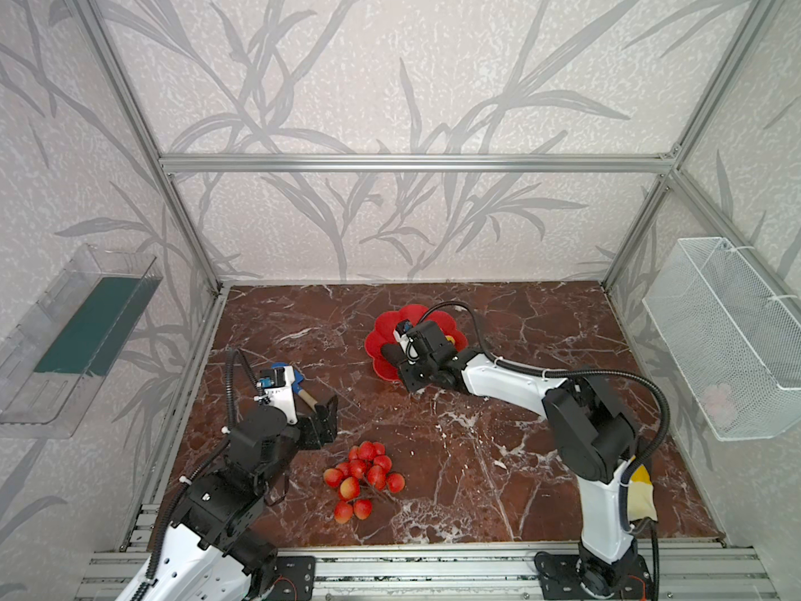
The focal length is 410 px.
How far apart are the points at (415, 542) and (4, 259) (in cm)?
82.8
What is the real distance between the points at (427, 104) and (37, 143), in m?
0.703
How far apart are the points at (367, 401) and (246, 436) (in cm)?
48.9
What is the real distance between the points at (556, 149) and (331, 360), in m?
0.748
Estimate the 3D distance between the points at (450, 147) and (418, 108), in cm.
11.9
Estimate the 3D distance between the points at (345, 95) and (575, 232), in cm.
70.8
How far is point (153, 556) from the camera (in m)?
0.468
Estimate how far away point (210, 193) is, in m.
1.042
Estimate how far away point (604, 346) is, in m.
1.104
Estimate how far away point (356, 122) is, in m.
0.913
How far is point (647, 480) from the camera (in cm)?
84.4
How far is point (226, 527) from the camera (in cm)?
49.9
